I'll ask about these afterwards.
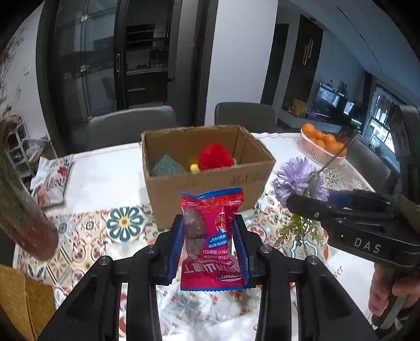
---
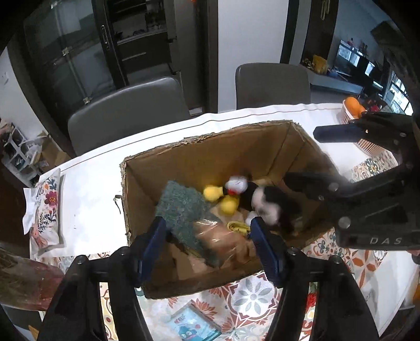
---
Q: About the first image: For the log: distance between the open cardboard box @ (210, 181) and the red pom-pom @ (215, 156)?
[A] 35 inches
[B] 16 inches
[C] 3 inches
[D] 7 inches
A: [C]
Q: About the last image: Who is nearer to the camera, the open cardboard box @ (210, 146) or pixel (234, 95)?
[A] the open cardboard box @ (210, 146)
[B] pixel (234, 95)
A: [A]
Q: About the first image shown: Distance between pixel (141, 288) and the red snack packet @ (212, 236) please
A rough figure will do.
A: 2 inches
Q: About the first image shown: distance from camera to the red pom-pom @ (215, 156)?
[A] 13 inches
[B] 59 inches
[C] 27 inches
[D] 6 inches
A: [A]
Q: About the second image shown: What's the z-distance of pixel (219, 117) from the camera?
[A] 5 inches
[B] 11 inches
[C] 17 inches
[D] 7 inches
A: [C]
